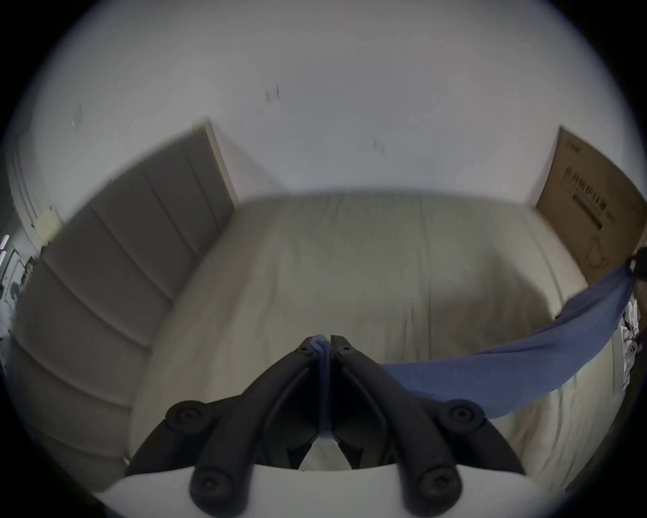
the point at 346,131 depth: 54 centimeters
nearer item, the point at 225,189 vs the point at 388,289: the point at 388,289
range the point at 404,117 to the point at 225,189: 70 centimeters
depth reading for the point at 280,121: 53 centimeters
further back: the point at 404,117 or the point at 386,292: the point at 404,117
